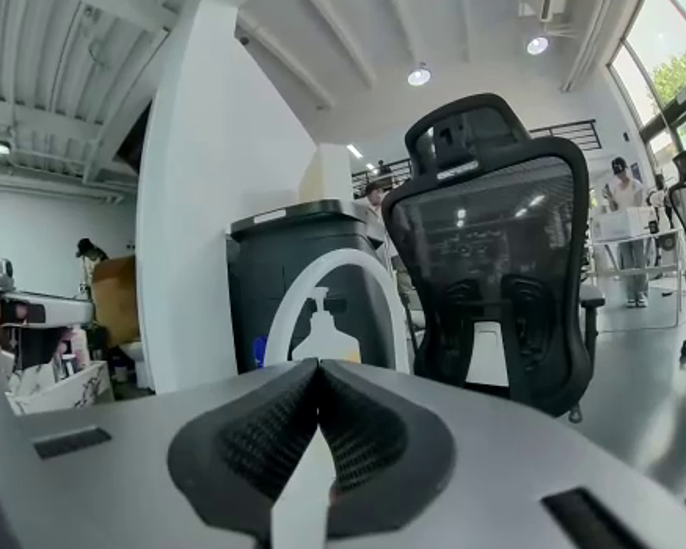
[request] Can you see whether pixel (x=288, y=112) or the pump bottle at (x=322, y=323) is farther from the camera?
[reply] pixel (x=288, y=112)
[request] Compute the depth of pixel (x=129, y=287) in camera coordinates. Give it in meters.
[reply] approx. 1.337 meters
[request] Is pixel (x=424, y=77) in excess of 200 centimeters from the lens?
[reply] yep
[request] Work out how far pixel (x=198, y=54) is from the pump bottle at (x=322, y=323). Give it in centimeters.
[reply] approx. 115.8 centimeters
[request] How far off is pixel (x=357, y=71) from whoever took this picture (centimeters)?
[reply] approx. 539.4 centimeters
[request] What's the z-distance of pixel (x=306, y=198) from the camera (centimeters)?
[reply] approx. 232.0 centimeters
